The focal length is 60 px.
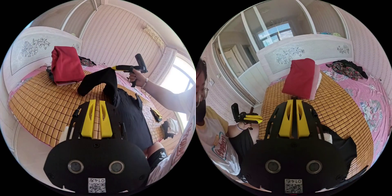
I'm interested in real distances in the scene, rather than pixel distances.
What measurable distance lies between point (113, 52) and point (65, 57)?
164.8 cm

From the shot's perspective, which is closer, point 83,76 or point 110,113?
point 110,113

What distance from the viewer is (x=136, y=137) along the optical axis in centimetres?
27.8

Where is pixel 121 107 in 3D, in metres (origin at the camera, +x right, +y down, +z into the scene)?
(0.170, 0.063, 0.420)

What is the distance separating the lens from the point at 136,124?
360 mm

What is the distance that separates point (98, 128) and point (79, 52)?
1.857m

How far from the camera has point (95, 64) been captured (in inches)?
46.48

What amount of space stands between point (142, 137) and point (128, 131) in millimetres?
150

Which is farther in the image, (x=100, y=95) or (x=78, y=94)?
(x=100, y=95)

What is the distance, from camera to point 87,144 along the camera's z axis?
0.148 feet

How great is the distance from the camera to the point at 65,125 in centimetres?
20.1

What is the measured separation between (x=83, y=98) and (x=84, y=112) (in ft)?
0.875

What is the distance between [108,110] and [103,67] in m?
1.374

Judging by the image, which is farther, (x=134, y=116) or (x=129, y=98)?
(x=129, y=98)

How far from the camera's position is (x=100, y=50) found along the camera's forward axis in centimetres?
131.7

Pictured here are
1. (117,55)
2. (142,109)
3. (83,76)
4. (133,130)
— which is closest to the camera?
(133,130)

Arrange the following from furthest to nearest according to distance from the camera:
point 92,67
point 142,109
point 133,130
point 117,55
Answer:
1. point 117,55
2. point 92,67
3. point 142,109
4. point 133,130

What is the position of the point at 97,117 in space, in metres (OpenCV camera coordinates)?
(-0.010, 0.093, 0.288)

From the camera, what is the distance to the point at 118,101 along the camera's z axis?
0.457 meters

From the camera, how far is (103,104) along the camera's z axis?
0.108 metres

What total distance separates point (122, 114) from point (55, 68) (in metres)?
0.521

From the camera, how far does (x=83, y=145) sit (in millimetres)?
44

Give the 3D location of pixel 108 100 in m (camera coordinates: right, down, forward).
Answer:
(0.074, 0.007, 0.427)
